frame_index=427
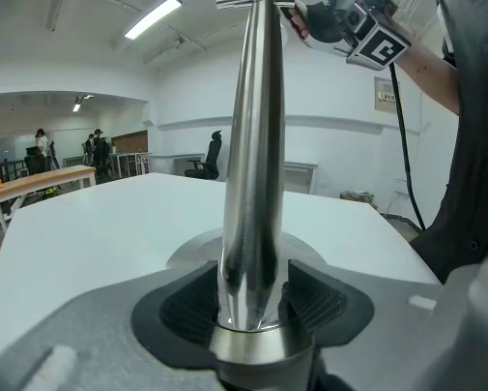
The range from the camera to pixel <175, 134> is 10.2 feet.
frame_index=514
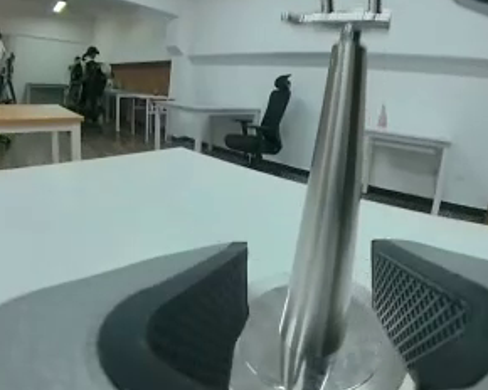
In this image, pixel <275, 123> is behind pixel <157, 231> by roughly 6.9 feet.
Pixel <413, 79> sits 5.8 feet from the camera.
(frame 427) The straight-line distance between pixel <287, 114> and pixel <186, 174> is 6.4 feet.
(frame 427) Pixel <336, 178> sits 6.8 feet from the camera.
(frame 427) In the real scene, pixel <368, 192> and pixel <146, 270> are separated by 9.0 feet, point to point.
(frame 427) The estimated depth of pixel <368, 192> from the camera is 6.2 feet.
